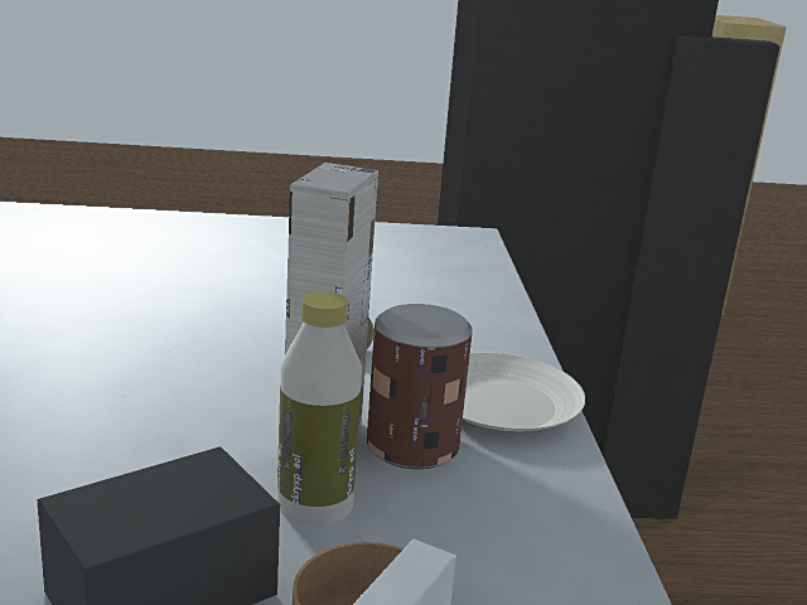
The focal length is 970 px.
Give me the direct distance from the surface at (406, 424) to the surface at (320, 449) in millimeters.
Approx. 98 mm

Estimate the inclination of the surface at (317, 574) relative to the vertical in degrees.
Approx. 0°

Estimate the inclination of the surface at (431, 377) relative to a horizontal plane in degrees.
Approx. 90°

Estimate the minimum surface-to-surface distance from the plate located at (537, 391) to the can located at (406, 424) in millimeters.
Approx. 5 mm

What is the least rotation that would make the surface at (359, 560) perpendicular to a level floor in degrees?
Approx. 0°

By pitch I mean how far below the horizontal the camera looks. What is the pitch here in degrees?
Approx. 22°

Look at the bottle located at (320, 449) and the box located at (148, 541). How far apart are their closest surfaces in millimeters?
Approx. 46 mm

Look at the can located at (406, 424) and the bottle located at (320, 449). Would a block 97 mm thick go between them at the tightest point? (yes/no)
No

